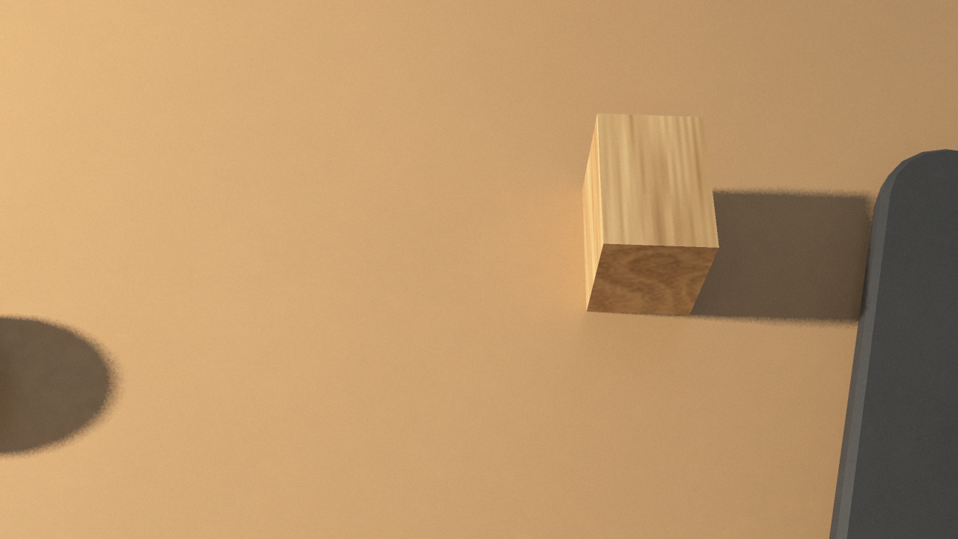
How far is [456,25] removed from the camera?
0.346m

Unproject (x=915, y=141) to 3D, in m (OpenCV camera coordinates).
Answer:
(0.142, -0.042, 0.325)

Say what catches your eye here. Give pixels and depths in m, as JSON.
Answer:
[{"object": "block", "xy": [647, 214], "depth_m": 0.263}]

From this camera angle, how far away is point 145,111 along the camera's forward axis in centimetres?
32.3

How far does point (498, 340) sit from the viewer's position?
0.931 feet

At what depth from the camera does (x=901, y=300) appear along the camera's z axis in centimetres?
28.2

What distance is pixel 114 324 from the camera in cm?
28.3

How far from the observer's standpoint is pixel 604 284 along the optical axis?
0.276 metres

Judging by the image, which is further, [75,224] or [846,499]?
[75,224]

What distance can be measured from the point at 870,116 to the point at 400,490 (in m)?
0.197

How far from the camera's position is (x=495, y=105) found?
32.8 centimetres

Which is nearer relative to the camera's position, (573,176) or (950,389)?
(950,389)

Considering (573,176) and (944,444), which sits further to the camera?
(573,176)

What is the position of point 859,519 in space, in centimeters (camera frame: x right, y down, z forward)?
(9.5, 6.3, 25.0)

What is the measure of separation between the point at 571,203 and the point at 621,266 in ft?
0.153

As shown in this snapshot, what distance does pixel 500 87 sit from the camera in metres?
0.332

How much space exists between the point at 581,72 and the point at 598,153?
0.231 feet

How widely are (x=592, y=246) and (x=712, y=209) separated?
0.036 metres
